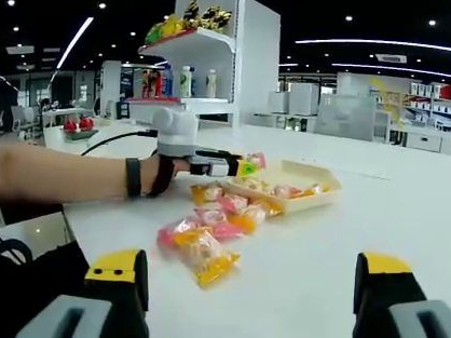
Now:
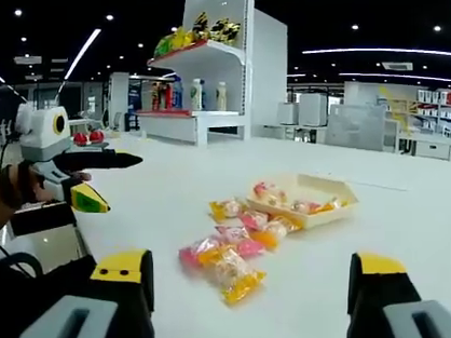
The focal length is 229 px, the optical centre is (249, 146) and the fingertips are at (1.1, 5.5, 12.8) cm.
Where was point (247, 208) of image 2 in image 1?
[227, 192]
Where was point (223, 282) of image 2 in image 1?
[197, 263]
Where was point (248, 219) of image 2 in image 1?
[227, 202]
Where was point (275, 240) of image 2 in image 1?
[253, 223]
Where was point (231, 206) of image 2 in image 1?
[212, 190]
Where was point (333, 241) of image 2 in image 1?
[314, 226]
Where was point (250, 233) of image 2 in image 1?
[228, 216]
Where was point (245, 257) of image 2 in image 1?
[220, 239]
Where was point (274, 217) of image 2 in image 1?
[254, 201]
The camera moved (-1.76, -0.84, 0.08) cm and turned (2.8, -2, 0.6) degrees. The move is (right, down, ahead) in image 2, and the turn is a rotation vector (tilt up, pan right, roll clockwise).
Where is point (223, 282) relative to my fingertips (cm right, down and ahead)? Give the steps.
Match in image 1: (197, 263)
Lens distortion: too large to triangulate
Estimated depth ≈ 20.1 cm
Right of the camera ≈ -2.6 cm
Down from the camera ≈ 13.8 cm
From the fingertips = (right, down, depth) − fingertips = (-2.6, 13.8, 20.1) − (1.1, 5.5, 12.8) = (-3.7, 8.3, 7.3) cm
If I closed now, would that point be between the fingertips? no
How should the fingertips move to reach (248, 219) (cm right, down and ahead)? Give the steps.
Match in image 1: (227, 202)
Lens distortion: small
Without the rotation = (227, 202) rotated by (-2.8, 2, -0.6) degrees = (235, 214)
Disparity in x = 235 − 248 = -13 px
Pixels from centre = 235 − 249 = -14 px
Depth = (focal length × move right − pixels from centre × move ahead) / disparity = (229 × (-1.76) − (-14) × 0.08) / (-13) = (-403.04 − (-1.12)) / (-13) = -401.92 / (-13) = 30.9 cm
Right of the camera ≈ -0.1 cm
Down from the camera ≈ 10.3 cm
From the fingertips = (right, down, depth) − fingertips = (-0.1, 10.3, 30.9) − (1.1, 5.5, 12.8) = (-1.2, 4.8, 18.1) cm
If I closed now, would that point be between the fingertips? no
